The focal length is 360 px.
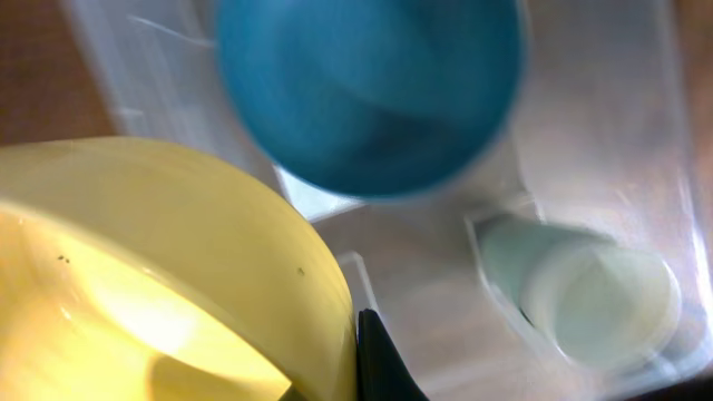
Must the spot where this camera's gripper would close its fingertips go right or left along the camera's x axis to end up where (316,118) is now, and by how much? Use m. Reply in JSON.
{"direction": "left", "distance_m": 0.031}

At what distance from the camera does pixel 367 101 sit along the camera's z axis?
0.29 meters

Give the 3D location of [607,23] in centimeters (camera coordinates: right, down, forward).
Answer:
(21.8, -15.5, 31.2)

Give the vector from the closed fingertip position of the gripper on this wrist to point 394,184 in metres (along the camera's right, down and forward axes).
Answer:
(0.028, -0.046, 0.162)

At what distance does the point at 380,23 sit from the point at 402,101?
0.199 ft

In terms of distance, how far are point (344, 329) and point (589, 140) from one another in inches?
13.35

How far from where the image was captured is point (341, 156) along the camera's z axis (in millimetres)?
286

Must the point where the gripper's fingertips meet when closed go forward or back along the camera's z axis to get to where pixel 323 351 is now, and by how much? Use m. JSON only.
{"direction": "back", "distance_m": 0.029}

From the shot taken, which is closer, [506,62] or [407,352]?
[506,62]

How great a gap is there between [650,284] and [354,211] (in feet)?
0.69

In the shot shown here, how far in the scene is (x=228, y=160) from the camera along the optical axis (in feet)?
1.02

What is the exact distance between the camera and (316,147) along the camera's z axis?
0.28 meters

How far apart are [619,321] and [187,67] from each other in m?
0.35

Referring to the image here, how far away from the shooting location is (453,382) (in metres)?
0.36

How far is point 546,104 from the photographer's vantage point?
31.9 cm

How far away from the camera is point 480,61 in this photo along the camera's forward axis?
0.874ft

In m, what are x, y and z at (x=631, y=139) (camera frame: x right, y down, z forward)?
(0.251, -0.057, 0.329)

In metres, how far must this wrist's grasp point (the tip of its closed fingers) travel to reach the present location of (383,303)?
0.25

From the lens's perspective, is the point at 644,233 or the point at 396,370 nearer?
the point at 396,370

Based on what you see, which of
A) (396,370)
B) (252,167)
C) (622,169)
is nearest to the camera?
(396,370)

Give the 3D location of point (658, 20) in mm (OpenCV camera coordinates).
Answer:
(264, -158, 314)

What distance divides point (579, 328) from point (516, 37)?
19.4 cm

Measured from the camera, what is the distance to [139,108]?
0.982 ft

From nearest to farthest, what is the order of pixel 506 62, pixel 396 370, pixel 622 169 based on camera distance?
pixel 396 370, pixel 506 62, pixel 622 169

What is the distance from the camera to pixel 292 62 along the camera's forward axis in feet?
0.92

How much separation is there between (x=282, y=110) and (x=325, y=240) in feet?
0.39

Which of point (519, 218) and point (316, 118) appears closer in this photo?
point (316, 118)
